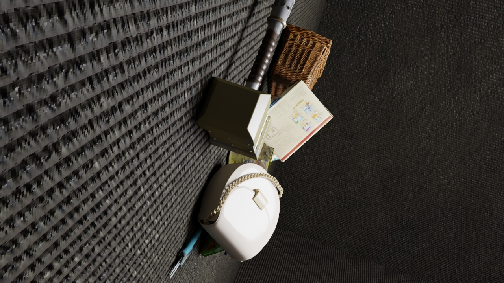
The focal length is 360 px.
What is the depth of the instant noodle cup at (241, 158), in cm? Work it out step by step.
Edge pixels: (229, 152), (272, 160)
True size parallel to the image plane ≈ 11.8 cm
Size in the image = √((272 − 229)² + (160 − 152)²) = 44 px
Depth = focal length × true size / size in the image = 360 × 11.8 / 44 = 96.5 cm
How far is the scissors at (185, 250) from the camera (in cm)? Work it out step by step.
Edge pixels: (202, 228), (168, 276)
True size parallel to the image plane ≈ 13.2 cm
Size in the image = √((202 − 168)² + (276 − 228)²) = 59 px
Depth = focal length × true size / size in the image = 360 × 13.2 / 59 = 80.5 cm
